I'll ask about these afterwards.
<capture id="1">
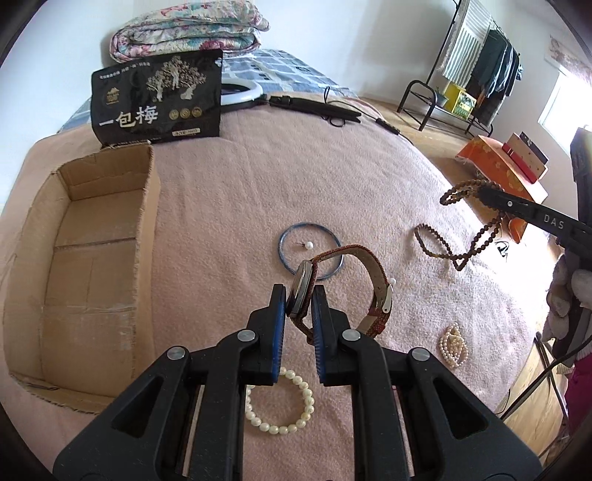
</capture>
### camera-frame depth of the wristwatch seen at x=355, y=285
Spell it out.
twenty-three centimetres

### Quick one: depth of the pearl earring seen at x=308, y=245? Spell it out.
twenty-four centimetres

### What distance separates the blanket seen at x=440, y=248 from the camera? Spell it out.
twenty-nine centimetres

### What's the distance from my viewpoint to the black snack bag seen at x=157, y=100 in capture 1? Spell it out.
twenty-seven centimetres

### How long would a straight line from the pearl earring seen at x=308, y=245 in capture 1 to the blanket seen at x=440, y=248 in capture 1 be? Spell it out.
twenty-one centimetres

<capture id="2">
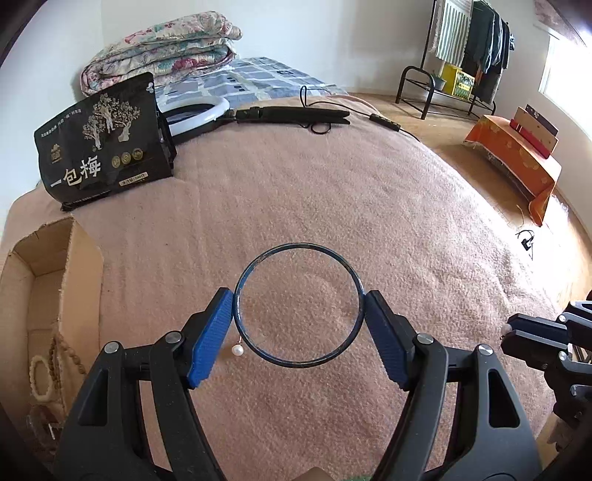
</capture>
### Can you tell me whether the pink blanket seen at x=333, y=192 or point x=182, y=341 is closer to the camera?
point x=182, y=341

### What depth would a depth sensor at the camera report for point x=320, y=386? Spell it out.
fourteen centimetres

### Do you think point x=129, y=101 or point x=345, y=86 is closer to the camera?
point x=129, y=101

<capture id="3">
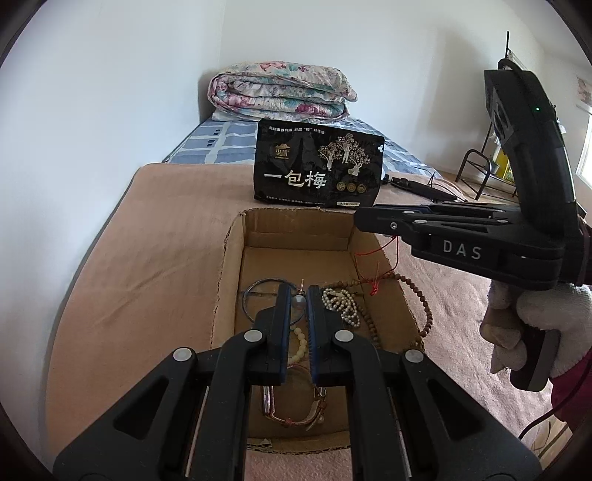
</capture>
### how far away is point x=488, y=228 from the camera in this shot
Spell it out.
eight centimetres

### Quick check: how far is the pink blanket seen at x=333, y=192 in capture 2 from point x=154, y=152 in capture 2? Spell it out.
twenty-four centimetres

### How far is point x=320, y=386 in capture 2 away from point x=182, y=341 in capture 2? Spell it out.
eleven centimetres

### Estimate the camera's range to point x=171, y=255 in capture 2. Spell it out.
twenty centimetres

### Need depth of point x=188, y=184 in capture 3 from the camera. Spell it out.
forty-four centimetres

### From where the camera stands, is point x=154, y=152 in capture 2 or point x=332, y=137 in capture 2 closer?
point x=154, y=152 in capture 2

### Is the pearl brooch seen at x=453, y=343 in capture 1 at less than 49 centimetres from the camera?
yes

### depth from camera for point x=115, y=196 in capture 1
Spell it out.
twenty-three centimetres

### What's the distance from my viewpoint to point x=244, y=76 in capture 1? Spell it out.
sixty-four centimetres

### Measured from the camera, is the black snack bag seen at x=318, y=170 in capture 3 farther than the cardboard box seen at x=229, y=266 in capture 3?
yes

